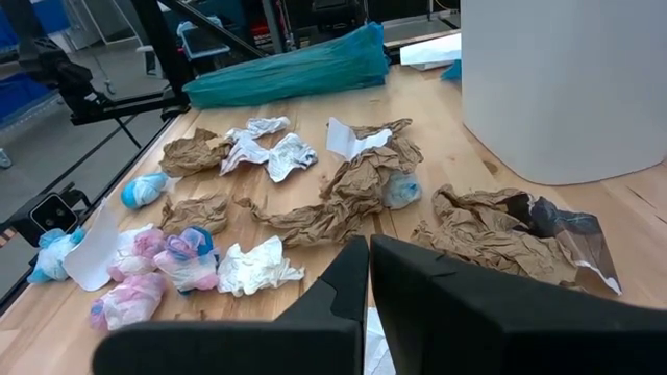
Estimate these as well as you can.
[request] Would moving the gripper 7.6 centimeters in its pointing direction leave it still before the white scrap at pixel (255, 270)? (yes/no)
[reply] yes
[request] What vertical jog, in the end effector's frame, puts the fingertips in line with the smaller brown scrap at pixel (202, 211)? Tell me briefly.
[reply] It's 0.100 meters down.
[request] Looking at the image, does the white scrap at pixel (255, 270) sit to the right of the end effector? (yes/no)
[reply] no
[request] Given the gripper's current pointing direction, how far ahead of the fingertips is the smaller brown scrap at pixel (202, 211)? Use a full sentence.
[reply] In the pointing direction, the distance still to close between the jaws and the smaller brown scrap at pixel (202, 211) is 0.249 meters.
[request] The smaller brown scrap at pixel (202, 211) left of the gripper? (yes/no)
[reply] yes
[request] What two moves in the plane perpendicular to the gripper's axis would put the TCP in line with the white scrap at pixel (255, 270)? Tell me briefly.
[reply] You'd move 0.077 meters left and 0.108 meters down.
